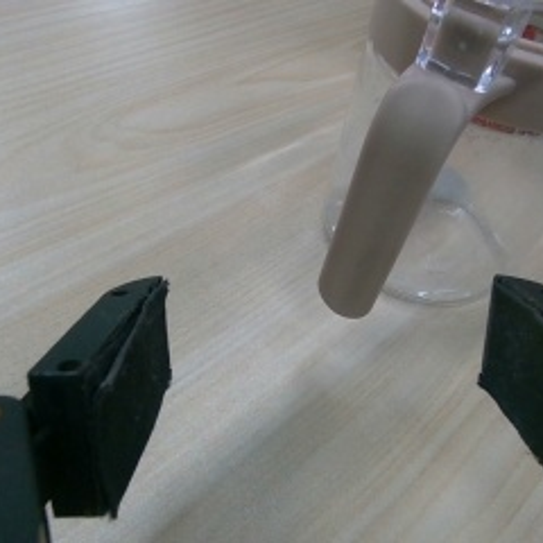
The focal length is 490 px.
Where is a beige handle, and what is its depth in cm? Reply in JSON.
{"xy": [428, 107], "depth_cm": 10.2}
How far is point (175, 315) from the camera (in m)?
0.161
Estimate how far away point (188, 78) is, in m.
0.253
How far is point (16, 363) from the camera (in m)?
0.143
